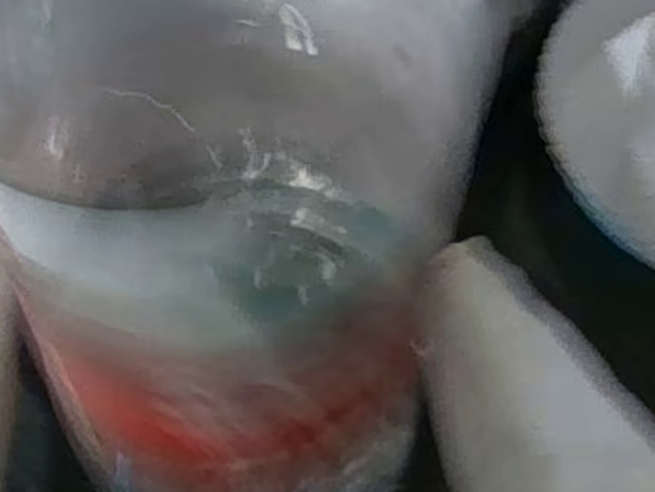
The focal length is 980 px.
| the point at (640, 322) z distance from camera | 225 mm |
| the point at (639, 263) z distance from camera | 231 mm |
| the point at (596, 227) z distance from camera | 237 mm |
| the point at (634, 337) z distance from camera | 223 mm |
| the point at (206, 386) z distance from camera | 128 mm |
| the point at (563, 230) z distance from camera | 237 mm |
